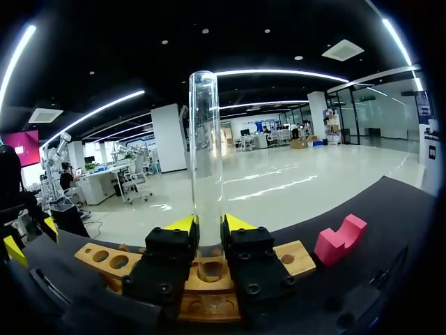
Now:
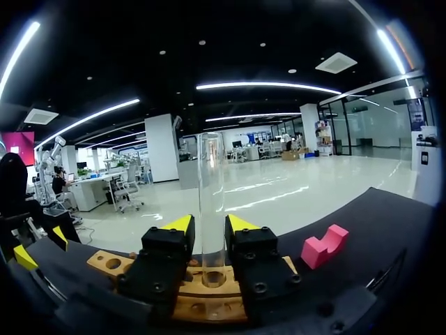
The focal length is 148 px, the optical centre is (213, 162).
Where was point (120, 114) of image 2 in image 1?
[125, 106]
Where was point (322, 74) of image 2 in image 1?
[329, 61]
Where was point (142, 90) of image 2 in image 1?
[146, 81]
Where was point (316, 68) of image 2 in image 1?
[323, 55]
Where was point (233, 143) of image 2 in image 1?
[241, 131]
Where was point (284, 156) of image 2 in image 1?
[293, 144]
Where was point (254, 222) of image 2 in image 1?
[262, 211]
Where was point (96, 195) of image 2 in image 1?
[104, 188]
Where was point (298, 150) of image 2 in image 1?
[306, 138]
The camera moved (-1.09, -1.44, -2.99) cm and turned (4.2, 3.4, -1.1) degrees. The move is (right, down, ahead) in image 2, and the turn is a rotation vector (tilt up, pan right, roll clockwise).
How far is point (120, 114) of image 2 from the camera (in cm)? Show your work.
Same point in image 1: (125, 106)
Lens distortion: too large to triangulate
Depth ≈ 402.5 cm
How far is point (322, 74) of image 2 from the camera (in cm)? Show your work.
Same point in image 1: (329, 61)
Lens distortion: too large to triangulate
Depth ≈ 271.5 cm
